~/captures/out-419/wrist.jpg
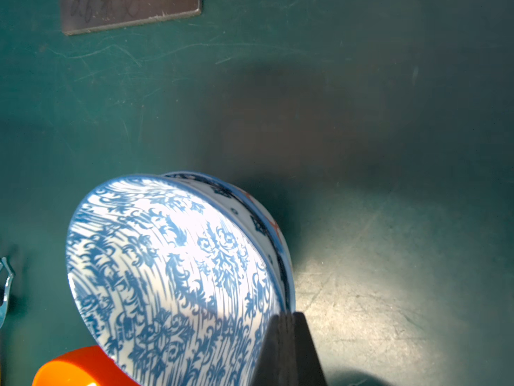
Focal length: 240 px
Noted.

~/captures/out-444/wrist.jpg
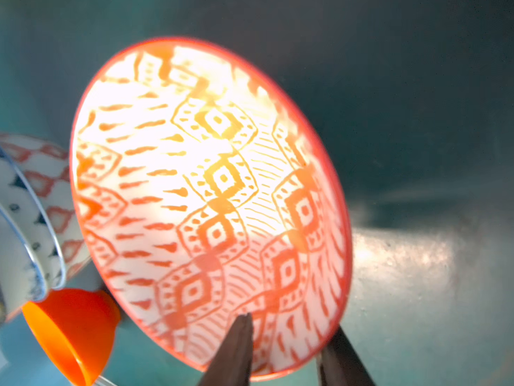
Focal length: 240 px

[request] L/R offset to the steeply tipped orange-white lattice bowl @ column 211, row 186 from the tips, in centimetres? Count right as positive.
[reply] -3.7
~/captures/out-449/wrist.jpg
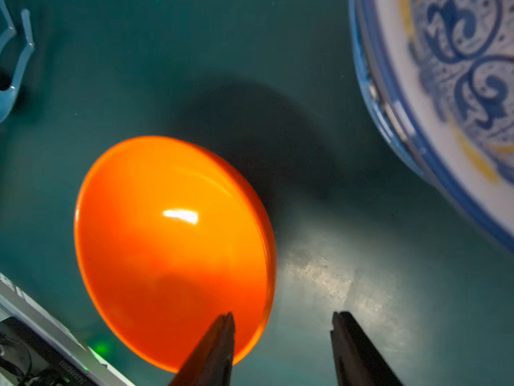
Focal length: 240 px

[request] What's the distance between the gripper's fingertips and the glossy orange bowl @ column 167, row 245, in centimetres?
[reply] 9.6
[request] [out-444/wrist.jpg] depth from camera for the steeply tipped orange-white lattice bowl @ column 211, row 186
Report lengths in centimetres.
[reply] 11.4
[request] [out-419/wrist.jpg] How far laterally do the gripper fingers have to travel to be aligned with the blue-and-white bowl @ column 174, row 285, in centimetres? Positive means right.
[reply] -7.1
